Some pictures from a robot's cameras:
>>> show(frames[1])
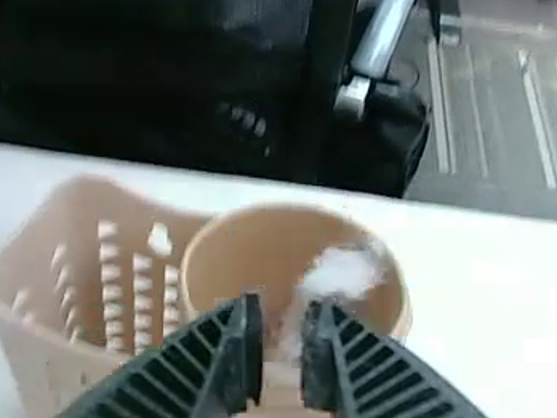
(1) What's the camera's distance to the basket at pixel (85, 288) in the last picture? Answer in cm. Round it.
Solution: Approximately 32 cm.
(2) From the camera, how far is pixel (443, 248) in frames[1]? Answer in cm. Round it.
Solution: About 48 cm from the camera.
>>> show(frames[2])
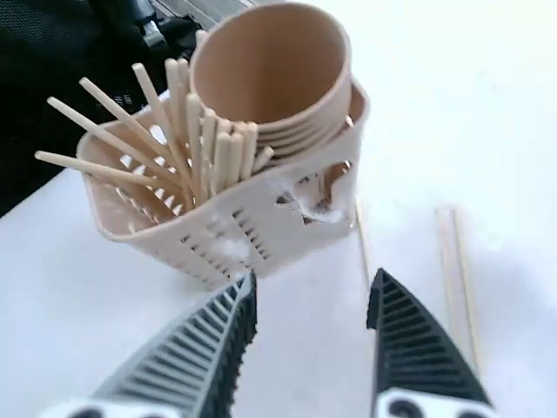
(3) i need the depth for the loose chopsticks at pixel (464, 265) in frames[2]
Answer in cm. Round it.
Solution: Roughly 31 cm from the viewpoint.
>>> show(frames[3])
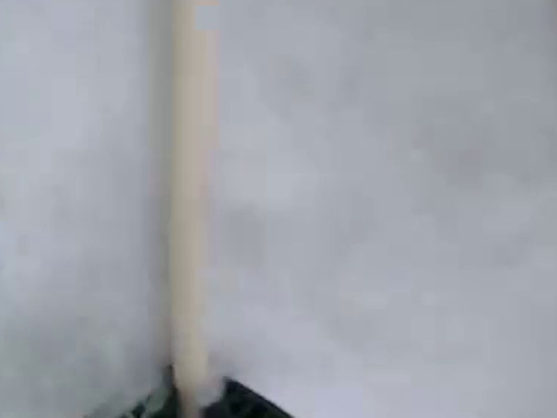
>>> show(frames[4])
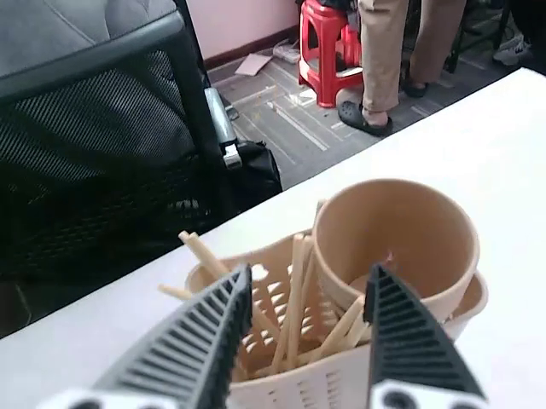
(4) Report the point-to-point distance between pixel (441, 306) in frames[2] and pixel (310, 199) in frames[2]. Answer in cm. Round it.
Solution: Somewhere around 14 cm.
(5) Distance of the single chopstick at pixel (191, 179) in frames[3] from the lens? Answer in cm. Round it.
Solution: About 11 cm.
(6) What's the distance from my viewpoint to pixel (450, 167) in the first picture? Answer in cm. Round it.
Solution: Pixel (450, 167) in the first picture sits about 153 cm away.
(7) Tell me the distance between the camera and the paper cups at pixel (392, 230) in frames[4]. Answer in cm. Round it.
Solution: The depth is 23 cm.
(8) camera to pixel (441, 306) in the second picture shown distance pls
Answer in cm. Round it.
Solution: It's roughly 30 cm from the lens.
